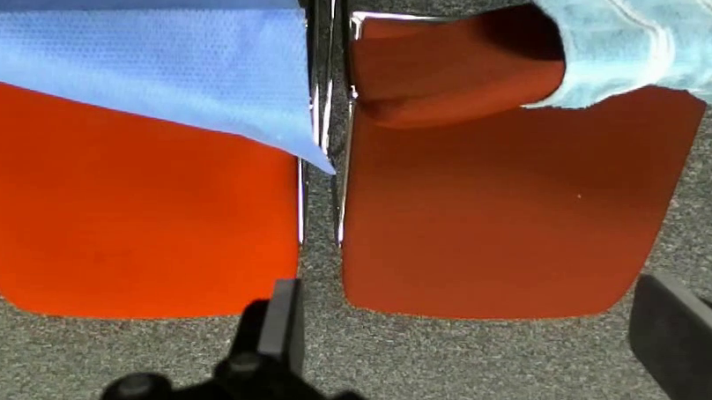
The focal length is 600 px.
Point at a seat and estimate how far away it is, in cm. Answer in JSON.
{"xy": [508, 198], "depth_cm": 80.0}
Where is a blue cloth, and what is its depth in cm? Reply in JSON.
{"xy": [113, 31], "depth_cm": 35.8}
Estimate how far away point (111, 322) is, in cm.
149.6
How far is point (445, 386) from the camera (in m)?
1.671
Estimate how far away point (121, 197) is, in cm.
77.7
